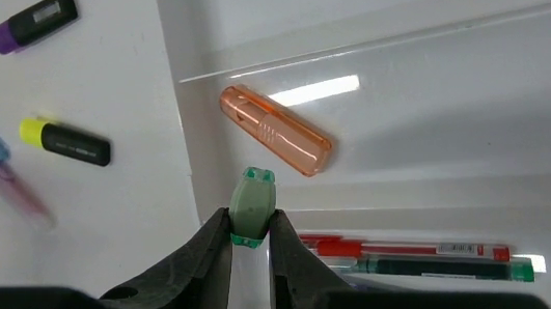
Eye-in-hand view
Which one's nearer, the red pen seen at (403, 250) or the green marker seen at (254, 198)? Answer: the green marker
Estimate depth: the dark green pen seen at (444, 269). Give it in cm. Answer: 24.4 cm
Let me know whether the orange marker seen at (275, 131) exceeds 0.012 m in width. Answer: yes
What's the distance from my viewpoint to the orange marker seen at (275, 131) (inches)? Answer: 10.5 in
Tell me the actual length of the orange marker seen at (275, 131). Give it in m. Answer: 0.086 m
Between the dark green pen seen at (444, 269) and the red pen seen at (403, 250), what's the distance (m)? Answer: 0.026 m
